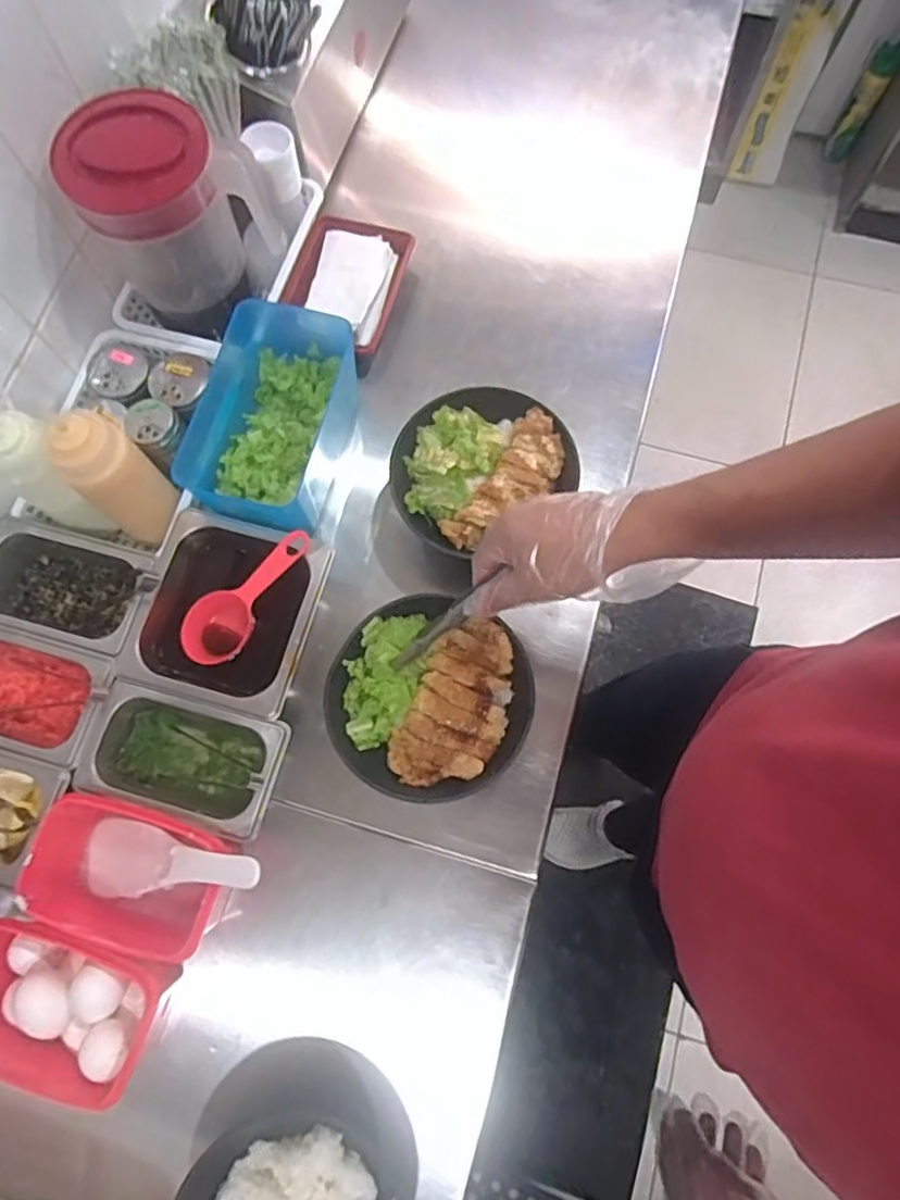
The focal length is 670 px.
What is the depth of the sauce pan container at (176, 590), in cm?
66.3
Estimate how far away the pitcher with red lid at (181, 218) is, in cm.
66.4
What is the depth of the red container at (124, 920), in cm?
58.1
